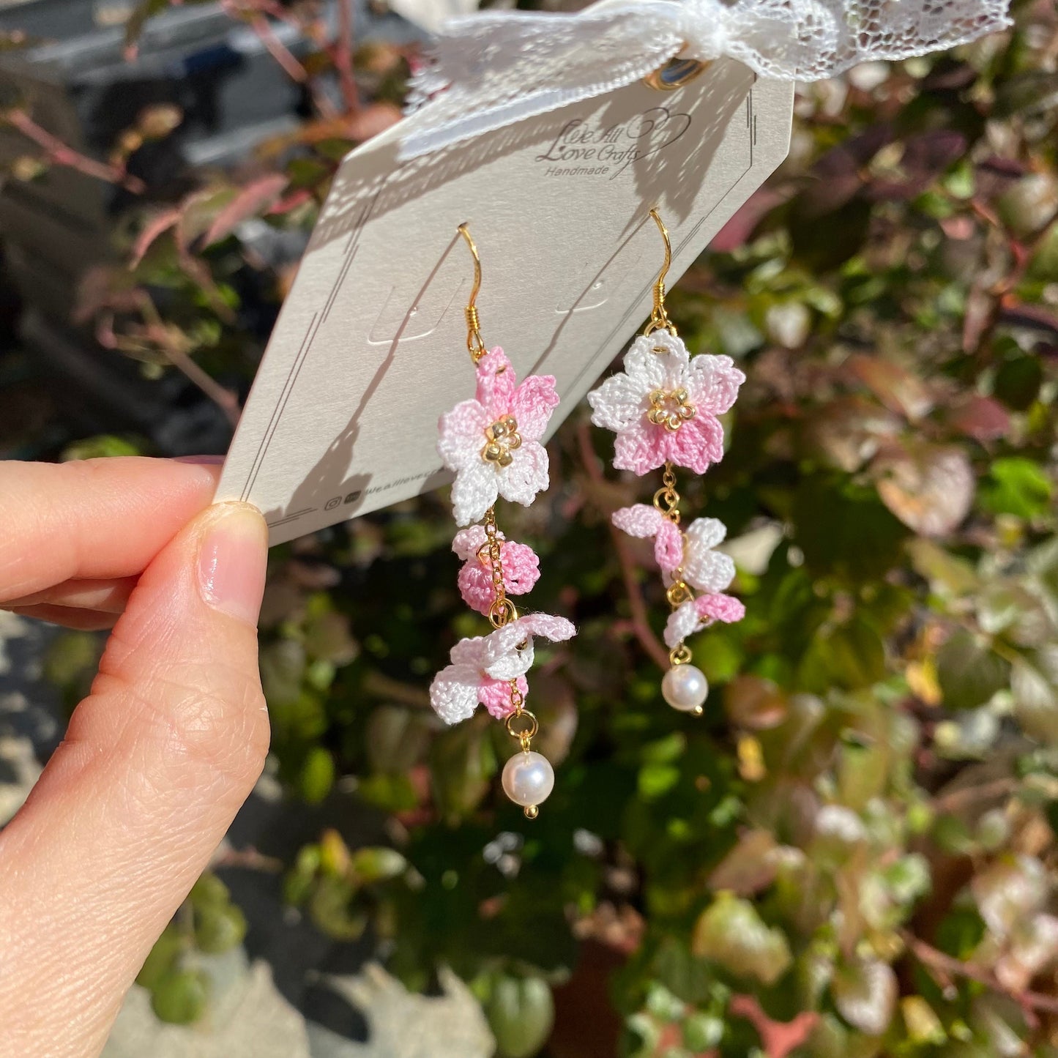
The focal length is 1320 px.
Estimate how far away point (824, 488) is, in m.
0.243
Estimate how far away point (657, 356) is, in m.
0.174
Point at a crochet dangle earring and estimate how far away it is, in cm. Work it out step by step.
Pixel: (493, 558)
Edge pixels: (463, 223), (527, 816)
Size in pixels = sqrt((527 - 463)^2 + (816 - 223)^2) = 596 px
Real size ≈ 7.5 cm
Distance from the camera = focal length * real size / size in pixels = 1320 * 7.5 / 596 = 16.6 cm
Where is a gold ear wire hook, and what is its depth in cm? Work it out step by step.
Pixel: (471, 307)
Edge pixels: (468, 221), (476, 362)
Size in pixels = sqrt((476 - 468)^2 + (362 - 221)^2) = 141 px
Real size ≈ 1.7 cm
Distance from the camera = focal length * real size / size in pixels = 1320 * 1.7 / 141 = 15.9 cm
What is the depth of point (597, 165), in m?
0.160
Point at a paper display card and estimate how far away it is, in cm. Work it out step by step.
Pixel: (530, 292)
Edge pixels: (217, 495), (775, 80)
Size in pixels = sqrt((775 - 217)^2 + (495 - 80)^2) = 695 px
Real size ≈ 8.8 cm
Distance from the camera = focal length * real size / size in pixels = 1320 * 8.8 / 695 = 16.7 cm
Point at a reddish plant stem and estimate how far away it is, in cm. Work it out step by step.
Pixel: (625, 562)
Edge pixels: (581, 425), (663, 668)
Size in pixels = sqrt((663 - 581)^2 + (668 - 425)^2) = 256 px
Real size ≈ 4.9 cm
Distance from the camera = focal length * real size / size in pixels = 1320 * 4.9 / 256 = 25.3 cm
